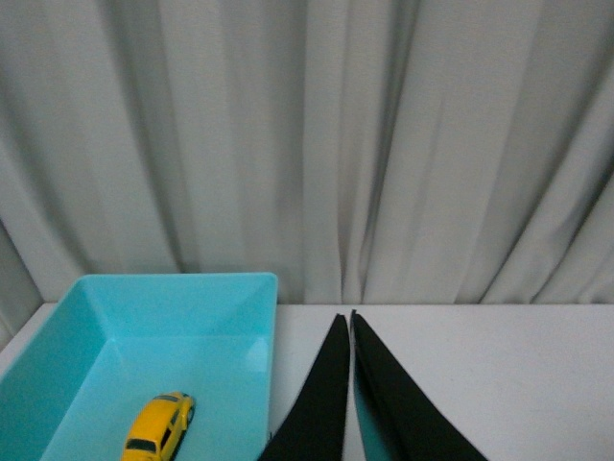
Prompt: How far from the camera would you say pixel (302,33) is (inches)? Reply in plain English.
Response: The distance between the lens and pixel (302,33) is 14.4 inches.

Prompt: Which is farther out, the turquoise bin at (116,356) or the yellow beetle toy at (160,428)? Reply in plain English.
Response: Of the two, the turquoise bin at (116,356) and the yellow beetle toy at (160,428), the farther is the turquoise bin.

Prompt: From the camera, how far is pixel (518,232) (inches)? Reply in plain English.
Response: Seen from the camera, pixel (518,232) lies at a depth of 19.7 inches.

Prompt: Pixel (302,33) and the turquoise bin at (116,356): distance (inches)? Reply in plain English.
Response: Pixel (302,33) and the turquoise bin at (116,356) are 17.2 inches apart.

Prompt: Need depth of pixel (112,421) from the camera. In inches, please. Reply in plain English.
Response: Pixel (112,421) is at a depth of 16.2 inches.

Prompt: Roughly how far is the yellow beetle toy at (160,428) from pixel (518,232) in the actual scene (inches)? Reply in plain English.
Response: distance from the yellow beetle toy at (160,428) to pixel (518,232) is roughly 18.7 inches

